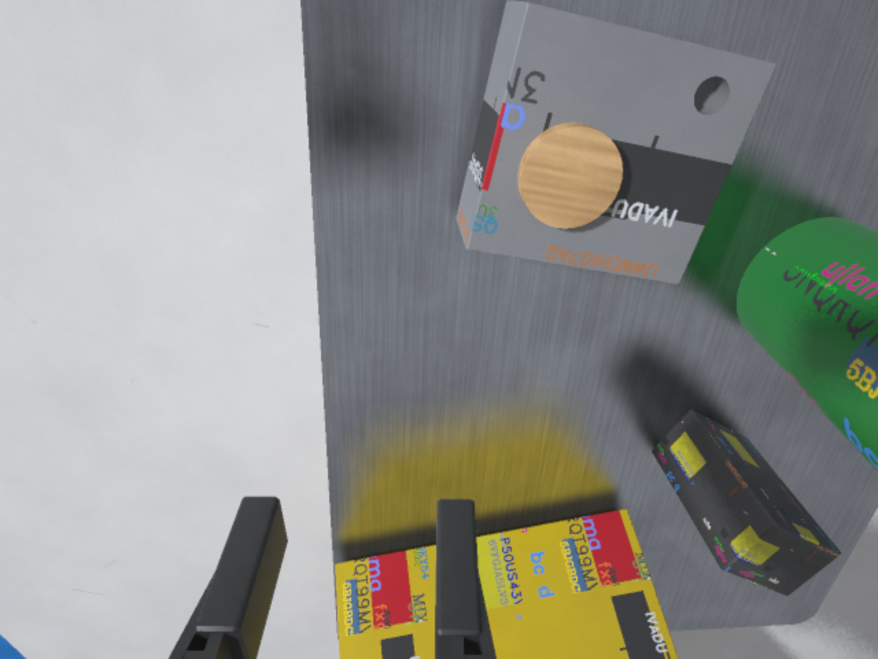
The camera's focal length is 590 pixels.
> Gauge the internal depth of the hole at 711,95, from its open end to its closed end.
About 9 millimetres
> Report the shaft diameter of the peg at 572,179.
About 32 millimetres
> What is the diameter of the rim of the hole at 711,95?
About 11 millimetres
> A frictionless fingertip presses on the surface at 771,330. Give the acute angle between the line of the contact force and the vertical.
About 87 degrees
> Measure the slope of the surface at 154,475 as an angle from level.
About 0 degrees
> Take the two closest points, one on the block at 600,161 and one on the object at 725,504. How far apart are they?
About 92 millimetres
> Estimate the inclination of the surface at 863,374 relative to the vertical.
About 3 degrees
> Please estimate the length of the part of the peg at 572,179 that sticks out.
About 6 millimetres
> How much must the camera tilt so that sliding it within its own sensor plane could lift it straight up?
About 60 degrees
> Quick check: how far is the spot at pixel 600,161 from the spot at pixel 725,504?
About 159 millimetres
